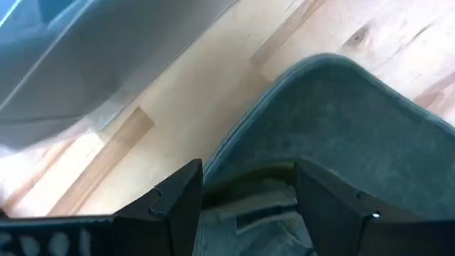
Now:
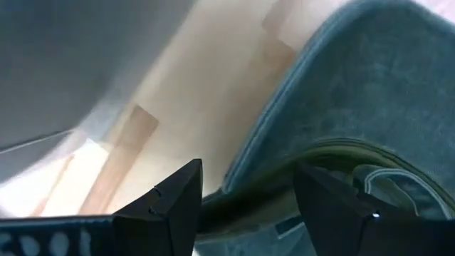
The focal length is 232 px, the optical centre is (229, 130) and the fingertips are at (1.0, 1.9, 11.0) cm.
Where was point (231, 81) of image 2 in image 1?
[217, 100]
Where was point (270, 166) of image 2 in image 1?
[237, 169]
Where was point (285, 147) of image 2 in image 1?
[251, 156]
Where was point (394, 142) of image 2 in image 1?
[337, 167]
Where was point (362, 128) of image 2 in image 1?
[314, 152]
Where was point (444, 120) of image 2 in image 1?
[375, 155]
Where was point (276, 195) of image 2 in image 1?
[244, 195]
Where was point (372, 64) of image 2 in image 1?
[325, 104]
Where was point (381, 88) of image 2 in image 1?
[330, 123]
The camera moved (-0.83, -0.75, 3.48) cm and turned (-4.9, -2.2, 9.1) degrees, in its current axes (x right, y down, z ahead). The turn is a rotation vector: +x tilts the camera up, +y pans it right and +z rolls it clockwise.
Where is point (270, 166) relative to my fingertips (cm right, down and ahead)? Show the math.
In image 1: (237, 169)
Lens distortion: small
With the camera's turn undone = (237, 169) rotated by (4.9, 2.2, -9.1) degrees = (250, 147)
Shift in x = 250 − 270 = -20 px
Pixels from centre = 250 − 229 = 21 px
Depth = (focal length × move right − pixels from centre × move ahead) ÷ shift = (232 × (-0.83) − 21 × 3.48) ÷ (-20) = (-192.56 − 73.08) ÷ (-20) = -265.64 ÷ (-20) = 13.3 cm
Right of the camera = (x − centre x) × depth ÷ focal length = (270 − 229) × 13.3 ÷ 232 = 2.4 cm
Down from the camera = (y − centre y) × depth ÷ focal length = (166 − 130) × 13.3 ÷ 232 = 2.1 cm
From the fingertips = (right, down, depth) − fingertips = (2.4, 2.1, 13.3) − (1.0, 1.9, 11.0) = (1.4, 0.2, 2.3) cm
Between the fingers? no
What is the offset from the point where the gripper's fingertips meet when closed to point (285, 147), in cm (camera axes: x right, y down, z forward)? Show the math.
In image 1: (251, 156)
Lens distortion: small
With the camera's turn undone = (251, 156) rotated by (4.9, 2.2, -9.1) degrees = (262, 132)
Shift in x = 262 − 285 = -23 px
Pixels from centre = 262 − 229 = 33 px
Depth = (focal length × move right − pixels from centre × move ahead) ÷ shift = (232 × (-0.83) − 33 × 3.48) ÷ (-23) = (-192.56 − 114.84) ÷ (-23) = -307.4 ÷ (-23) = 13.4 cm
Right of the camera = (x − centre x) × depth ÷ focal length = (285 − 229) × 13.4 ÷ 232 = 3.2 cm
Down from the camera = (y − centre y) × depth ÷ focal length = (147 − 130) × 13.4 ÷ 232 = 1.0 cm
From the fingertips = (right, down, depth) − fingertips = (3.2, 1.0, 13.4) − (1.0, 1.9, 11.0) = (2.2, -0.9, 2.4) cm
Between the fingers? no
